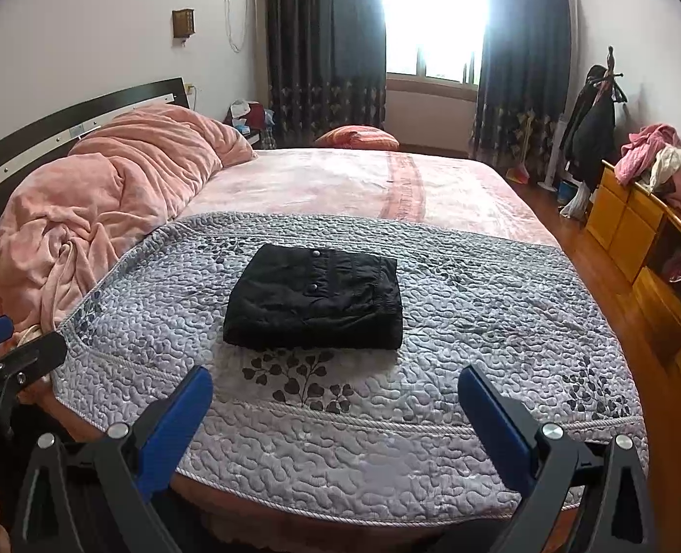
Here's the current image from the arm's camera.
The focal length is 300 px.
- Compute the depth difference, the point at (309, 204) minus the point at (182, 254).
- Around 25.0 cm
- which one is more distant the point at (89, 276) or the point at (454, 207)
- The point at (454, 207)
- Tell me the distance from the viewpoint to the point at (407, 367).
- Around 49.5 cm
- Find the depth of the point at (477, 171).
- Around 141.4 cm
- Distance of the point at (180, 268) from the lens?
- Around 71.1 cm
